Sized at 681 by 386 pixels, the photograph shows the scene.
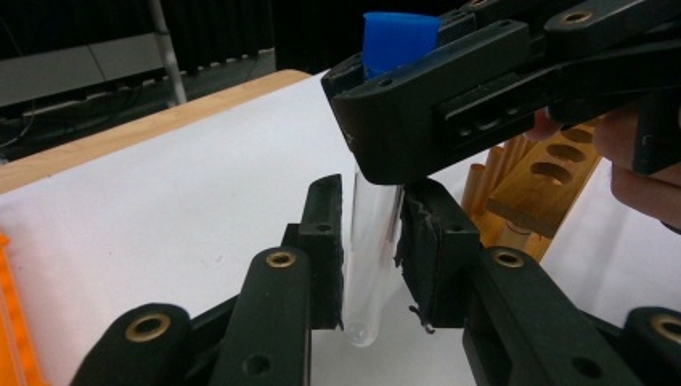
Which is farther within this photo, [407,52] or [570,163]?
[570,163]

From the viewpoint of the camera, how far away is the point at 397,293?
23.6 centimetres

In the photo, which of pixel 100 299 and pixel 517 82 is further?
pixel 100 299

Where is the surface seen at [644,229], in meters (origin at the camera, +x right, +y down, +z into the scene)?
(0.256, 0.030, 0.291)

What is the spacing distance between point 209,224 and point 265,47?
2.468m

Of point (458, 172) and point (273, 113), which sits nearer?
point (458, 172)

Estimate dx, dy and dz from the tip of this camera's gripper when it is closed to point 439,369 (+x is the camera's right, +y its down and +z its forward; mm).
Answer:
(46, 92, 83)

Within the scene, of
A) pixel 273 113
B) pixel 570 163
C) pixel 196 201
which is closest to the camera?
pixel 570 163

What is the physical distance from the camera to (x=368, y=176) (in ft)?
0.272

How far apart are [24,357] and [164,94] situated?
2.025m

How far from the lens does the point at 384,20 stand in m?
0.072

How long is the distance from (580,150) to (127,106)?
205.3cm

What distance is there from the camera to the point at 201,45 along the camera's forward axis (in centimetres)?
212.2

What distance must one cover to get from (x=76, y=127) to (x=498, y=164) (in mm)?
1936

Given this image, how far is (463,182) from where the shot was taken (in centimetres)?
33.7

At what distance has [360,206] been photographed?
0.083 meters

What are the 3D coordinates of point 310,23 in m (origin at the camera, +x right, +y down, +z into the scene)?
(-0.107, -0.608, 1.241)

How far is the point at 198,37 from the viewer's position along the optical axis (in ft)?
6.829

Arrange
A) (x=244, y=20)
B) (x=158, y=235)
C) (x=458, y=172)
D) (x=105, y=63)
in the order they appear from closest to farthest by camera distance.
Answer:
(x=158, y=235) → (x=458, y=172) → (x=105, y=63) → (x=244, y=20)

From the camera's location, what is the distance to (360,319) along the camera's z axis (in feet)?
0.341

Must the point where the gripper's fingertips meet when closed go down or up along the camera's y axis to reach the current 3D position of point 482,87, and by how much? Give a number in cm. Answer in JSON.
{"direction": "up", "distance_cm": 3.0}

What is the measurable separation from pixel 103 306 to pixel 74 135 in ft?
5.648

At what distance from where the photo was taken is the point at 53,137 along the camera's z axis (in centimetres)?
153.6

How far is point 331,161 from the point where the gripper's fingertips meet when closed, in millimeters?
250

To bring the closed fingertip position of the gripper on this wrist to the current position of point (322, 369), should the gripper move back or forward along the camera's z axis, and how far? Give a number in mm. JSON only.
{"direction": "forward", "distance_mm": 82}

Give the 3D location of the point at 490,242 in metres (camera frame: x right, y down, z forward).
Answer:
(0.109, 0.035, 0.252)
